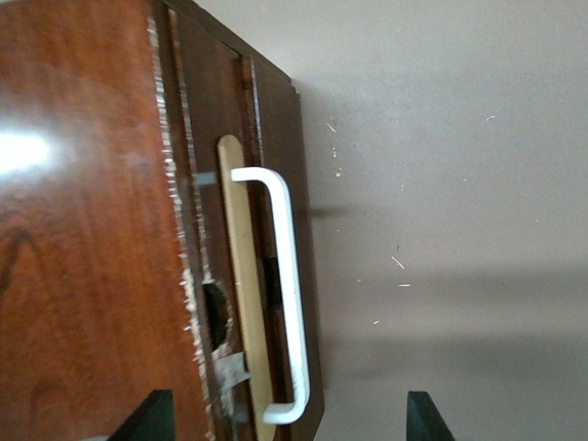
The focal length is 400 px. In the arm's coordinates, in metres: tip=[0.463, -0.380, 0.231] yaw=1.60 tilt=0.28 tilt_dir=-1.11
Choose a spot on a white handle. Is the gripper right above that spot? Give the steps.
White handle: at (277, 412)
Where the gripper would land: (366, 265)
Offset right in the picture ~ -0.035 m
Offset up in the picture ~ -0.059 m
Picture right, in the arm's axes = (cos(yaw), sin(yaw)) = (cos(1.60), sin(1.60)) = (-0.029, 1.000)
Picture up, in the arm's axes = (-sin(yaw), cos(yaw)) = (-1.000, -0.029)
Move = offset right * picture right + offset up * picture up = -0.035 * (-0.029, 1.000) + (-0.059) * (-1.000, -0.029) = (0.060, -0.033) m
New position = tip + move = (0.463, -0.380) + (0.060, -0.033) = (0.523, -0.413) m
Distance to move = sqrt(0.060**2 + (-0.033)**2) = 0.068 m
Lined up (within 0.02 m)? 0.068 >= 0.02, so no
